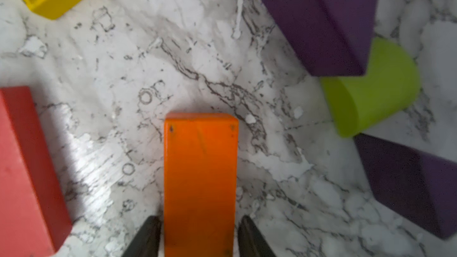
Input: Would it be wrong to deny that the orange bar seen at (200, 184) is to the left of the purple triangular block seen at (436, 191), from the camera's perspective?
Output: Yes.
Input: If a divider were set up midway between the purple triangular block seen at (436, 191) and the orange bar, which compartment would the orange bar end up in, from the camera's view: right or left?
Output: Left.
